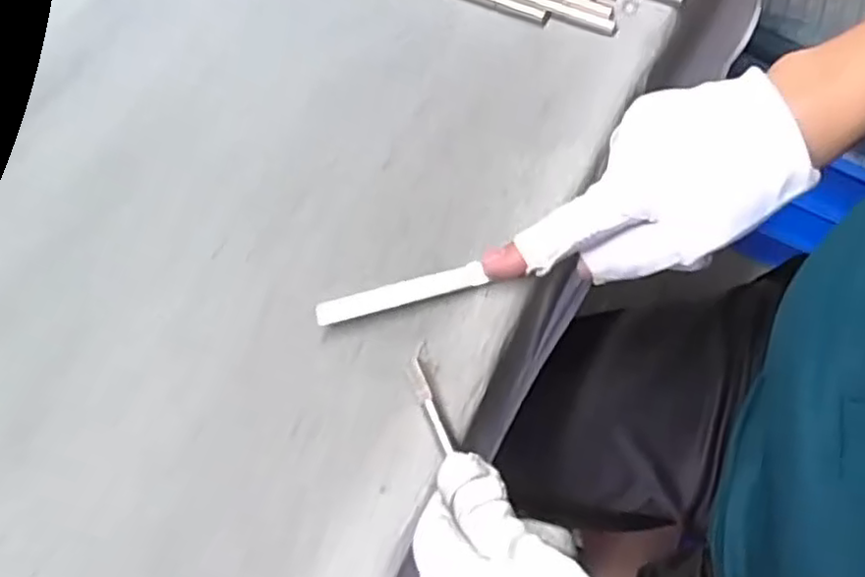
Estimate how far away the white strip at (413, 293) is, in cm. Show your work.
Edge pixels: (315, 319), (484, 271)
Physical size ≈ 7.7 cm
Apparent size = √((484 - 315)² + (319 - 271)²) = 176 px
Focal length ≈ 680 px
Depth = focal length × physical size / apparent size = 680 × 7.7 / 176 = 29.8 cm
